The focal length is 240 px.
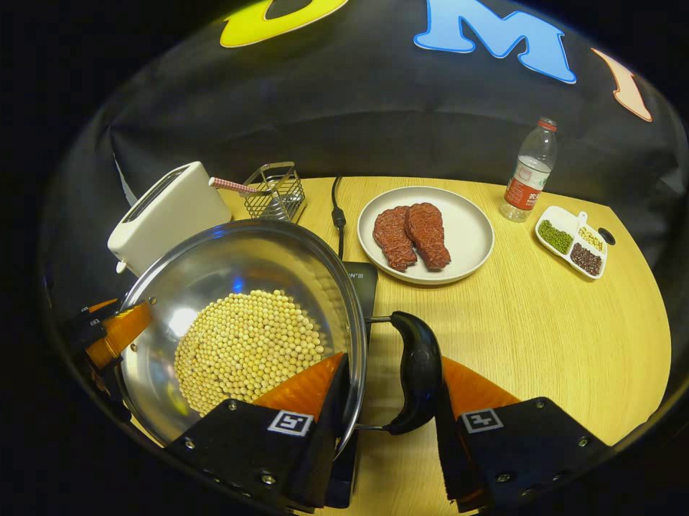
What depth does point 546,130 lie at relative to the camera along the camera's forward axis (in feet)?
0.62

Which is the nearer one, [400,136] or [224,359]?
[224,359]

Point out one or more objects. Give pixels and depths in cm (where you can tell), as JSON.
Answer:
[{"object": "white toaster", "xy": [164, 211]}, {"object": "plate", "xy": [466, 236], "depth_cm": 32.2}, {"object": "steel pot", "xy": [222, 265], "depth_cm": 24.6}, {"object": "wooden table", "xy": [552, 337], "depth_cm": 19.1}, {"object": "black induction cooktop", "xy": [362, 283]}, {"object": "water bottle", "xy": [530, 171]}]

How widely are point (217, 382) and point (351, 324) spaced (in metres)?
0.17

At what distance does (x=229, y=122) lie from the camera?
35.0cm

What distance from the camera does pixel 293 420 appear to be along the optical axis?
0.06m

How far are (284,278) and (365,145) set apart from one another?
13.79 inches

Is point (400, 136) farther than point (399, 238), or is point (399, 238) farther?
point (400, 136)

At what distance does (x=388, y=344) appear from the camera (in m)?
0.25

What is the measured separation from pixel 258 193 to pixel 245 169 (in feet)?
0.68

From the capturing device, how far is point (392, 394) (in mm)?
206

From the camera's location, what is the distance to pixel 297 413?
0.227ft

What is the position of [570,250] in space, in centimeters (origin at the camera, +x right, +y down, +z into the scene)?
(37.2, -1.8, 24.4)

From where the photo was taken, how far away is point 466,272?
0.25 m

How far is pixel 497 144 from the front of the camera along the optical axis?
1.108 ft

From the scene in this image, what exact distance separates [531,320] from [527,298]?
0.126ft

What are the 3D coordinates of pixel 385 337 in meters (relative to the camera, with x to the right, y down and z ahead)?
(0.045, 0.107, 0.253)

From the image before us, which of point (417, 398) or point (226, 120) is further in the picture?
point (226, 120)
